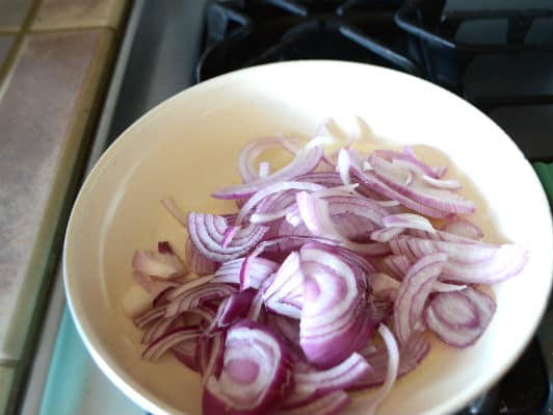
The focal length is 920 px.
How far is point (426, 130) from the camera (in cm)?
54.9
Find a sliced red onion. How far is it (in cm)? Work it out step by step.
Position in the image: (469, 258)
Opposite edges: (390, 247), (523, 266)
Size in the image = √((523 - 390)² + (266 - 247)²) = 134 px
True size ≈ 7.0 cm
Depth = focal length × true size / size in the image = 920 × 7.0 / 134 = 48.1 cm
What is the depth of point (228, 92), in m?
0.555
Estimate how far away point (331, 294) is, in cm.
45.2
